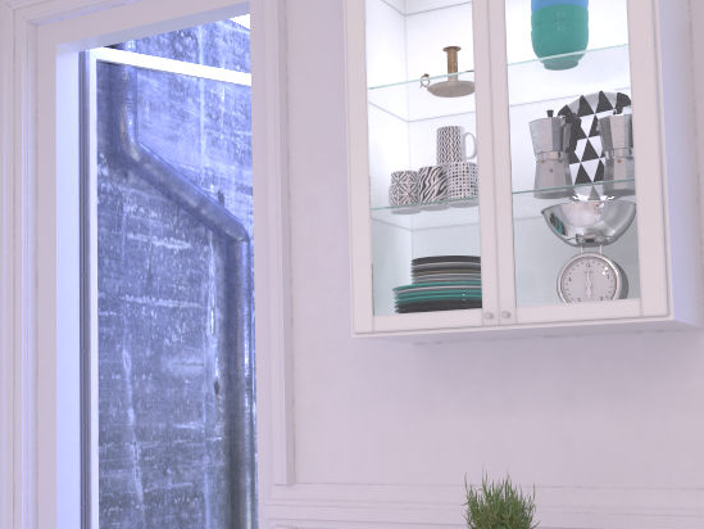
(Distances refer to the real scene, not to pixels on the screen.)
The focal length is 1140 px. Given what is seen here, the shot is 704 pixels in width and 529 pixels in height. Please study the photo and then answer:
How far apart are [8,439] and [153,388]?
1.96ft

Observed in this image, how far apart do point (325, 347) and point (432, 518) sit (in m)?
0.61

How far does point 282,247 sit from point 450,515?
96cm

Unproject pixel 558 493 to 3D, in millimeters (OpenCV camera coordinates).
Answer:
(557, 619, 3067)

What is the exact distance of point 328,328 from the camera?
3445mm

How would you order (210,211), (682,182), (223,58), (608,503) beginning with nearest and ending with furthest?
(682,182)
(608,503)
(210,211)
(223,58)

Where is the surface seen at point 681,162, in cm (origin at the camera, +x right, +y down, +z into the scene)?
(80, -25, 281)

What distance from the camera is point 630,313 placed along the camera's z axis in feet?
8.65

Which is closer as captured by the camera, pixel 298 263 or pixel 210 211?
pixel 298 263

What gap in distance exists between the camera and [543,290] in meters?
2.74

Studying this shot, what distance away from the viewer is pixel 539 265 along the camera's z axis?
9.02 ft

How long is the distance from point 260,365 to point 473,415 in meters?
0.75

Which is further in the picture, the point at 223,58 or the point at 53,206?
the point at 223,58

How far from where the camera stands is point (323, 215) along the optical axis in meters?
3.49

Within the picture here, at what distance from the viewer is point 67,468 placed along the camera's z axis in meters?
3.99

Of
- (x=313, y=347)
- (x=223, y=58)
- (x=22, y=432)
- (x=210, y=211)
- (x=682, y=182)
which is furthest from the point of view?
(x=223, y=58)

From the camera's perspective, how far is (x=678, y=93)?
2.84 meters

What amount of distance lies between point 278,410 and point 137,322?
1.05 meters

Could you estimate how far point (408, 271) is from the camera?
2.91 m

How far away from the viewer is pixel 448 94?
9.53 feet

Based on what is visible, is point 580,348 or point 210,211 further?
point 210,211

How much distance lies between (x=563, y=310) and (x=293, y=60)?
1349 millimetres

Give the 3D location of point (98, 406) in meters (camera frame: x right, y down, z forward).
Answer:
(-0.94, 0.52, 4.15)
